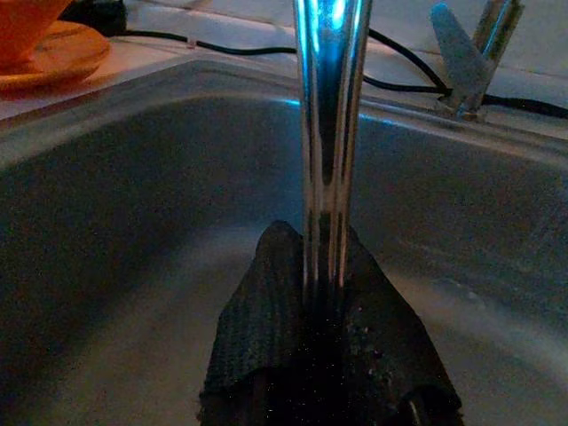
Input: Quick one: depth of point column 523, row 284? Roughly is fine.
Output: About 302 mm from the camera.
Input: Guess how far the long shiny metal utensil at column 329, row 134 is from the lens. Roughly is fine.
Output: Looks like 60 mm.
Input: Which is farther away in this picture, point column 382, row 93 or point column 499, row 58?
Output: I think point column 382, row 93.
